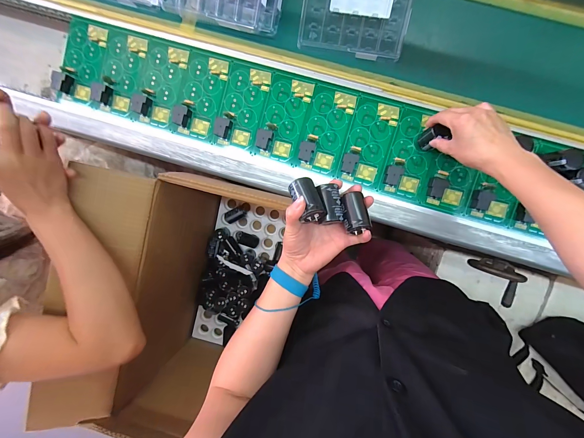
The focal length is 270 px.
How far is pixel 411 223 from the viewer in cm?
48.0

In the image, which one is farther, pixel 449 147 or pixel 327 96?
pixel 327 96

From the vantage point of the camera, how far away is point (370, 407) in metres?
0.220

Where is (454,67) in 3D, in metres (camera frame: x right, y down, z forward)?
(0.269, -0.252, 0.446)

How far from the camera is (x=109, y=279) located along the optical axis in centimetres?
36.9

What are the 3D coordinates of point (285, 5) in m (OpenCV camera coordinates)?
(-0.011, -0.364, 0.460)

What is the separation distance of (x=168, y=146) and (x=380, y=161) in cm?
38.9

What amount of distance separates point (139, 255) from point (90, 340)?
0.481 ft

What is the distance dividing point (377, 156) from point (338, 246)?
20.7cm

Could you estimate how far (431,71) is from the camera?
458 millimetres

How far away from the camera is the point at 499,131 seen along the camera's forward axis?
34.5 cm

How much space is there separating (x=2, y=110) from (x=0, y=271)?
0.279 metres

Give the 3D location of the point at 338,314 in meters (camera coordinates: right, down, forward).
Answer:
(0.066, 0.136, 0.386)

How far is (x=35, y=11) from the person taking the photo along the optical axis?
50.7cm

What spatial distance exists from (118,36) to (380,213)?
57.5 cm

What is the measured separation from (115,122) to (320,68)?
38.3 cm

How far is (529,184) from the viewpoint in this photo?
315 millimetres

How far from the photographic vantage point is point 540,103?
44.3 cm

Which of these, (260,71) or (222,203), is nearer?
(260,71)

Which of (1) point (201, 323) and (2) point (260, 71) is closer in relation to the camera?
(2) point (260, 71)

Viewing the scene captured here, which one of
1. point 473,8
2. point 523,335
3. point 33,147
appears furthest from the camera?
point 523,335

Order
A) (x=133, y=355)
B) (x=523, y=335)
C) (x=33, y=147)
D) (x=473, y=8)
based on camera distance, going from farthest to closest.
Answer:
(x=523, y=335) → (x=473, y=8) → (x=133, y=355) → (x=33, y=147)

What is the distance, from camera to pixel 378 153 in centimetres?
48.5
